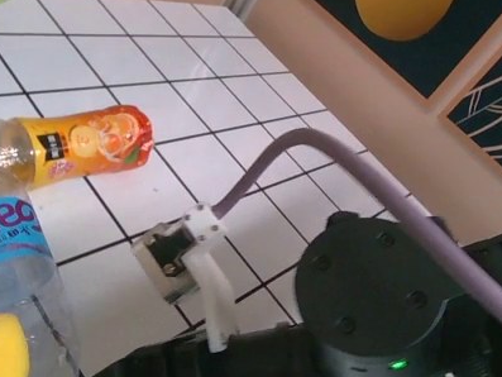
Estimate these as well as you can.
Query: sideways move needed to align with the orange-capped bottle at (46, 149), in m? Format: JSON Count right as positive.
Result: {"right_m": -0.180}
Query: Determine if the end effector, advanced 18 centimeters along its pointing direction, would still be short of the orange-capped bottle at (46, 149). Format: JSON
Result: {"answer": true}
